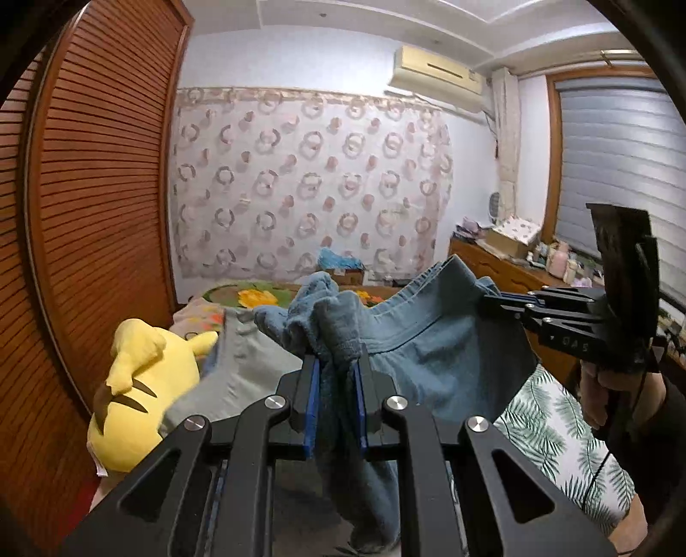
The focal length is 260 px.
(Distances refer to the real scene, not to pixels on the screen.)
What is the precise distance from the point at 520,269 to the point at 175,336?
1889 millimetres

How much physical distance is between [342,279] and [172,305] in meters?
1.21

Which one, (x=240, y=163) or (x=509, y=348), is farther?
(x=240, y=163)

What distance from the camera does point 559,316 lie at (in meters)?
0.15

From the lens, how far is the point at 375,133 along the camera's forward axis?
183.1 cm

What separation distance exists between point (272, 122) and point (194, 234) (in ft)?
3.50

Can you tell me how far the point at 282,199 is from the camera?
1921mm

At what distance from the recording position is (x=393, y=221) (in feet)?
6.93

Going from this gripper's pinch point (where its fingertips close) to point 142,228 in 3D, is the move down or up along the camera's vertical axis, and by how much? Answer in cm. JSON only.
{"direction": "up", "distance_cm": 25.8}

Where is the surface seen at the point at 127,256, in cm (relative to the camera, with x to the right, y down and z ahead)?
(-71.1, -10.5, 69.4)

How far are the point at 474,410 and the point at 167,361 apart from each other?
22.90 inches

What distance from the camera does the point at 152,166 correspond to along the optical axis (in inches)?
30.29

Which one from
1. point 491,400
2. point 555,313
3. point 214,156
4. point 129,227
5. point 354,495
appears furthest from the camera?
point 214,156

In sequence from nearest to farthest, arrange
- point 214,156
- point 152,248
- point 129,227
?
1. point 129,227
2. point 152,248
3. point 214,156

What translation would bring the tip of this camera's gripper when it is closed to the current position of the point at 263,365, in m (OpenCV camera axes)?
(-0.079, 0.050, 0.143)

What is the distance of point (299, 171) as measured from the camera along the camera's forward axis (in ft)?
6.12

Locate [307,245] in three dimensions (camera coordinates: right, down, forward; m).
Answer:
(-0.236, -0.339, 2.096)

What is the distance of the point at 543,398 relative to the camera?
0.37m

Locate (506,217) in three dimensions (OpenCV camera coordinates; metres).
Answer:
(1.450, -0.603, 1.866)

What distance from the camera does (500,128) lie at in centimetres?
168.7

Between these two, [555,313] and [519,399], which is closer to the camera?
[555,313]

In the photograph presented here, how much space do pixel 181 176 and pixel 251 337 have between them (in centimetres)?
199.7

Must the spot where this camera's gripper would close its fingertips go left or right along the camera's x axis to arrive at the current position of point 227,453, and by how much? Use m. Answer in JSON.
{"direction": "left", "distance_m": 0.032}

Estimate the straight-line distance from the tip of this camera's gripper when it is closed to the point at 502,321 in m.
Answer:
0.15

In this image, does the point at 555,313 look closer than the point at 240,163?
Yes

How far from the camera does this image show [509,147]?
1687 millimetres

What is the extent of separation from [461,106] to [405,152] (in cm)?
77.5
